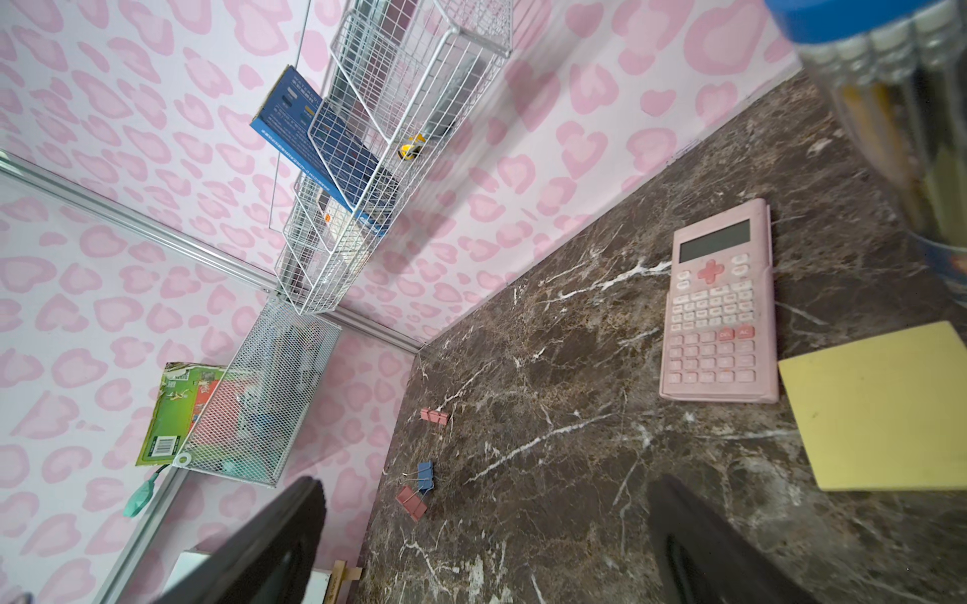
Guess the length of the pink calculator. In inches, please.
Answer: 6.4 inches
Which is farther out, the pink calculator or the blue clip?
Answer: the blue clip
Tell me how far it is between the blue clip at (424, 468) and the pink calculator at (720, 309). In inches, please.
Answer: 20.8 inches
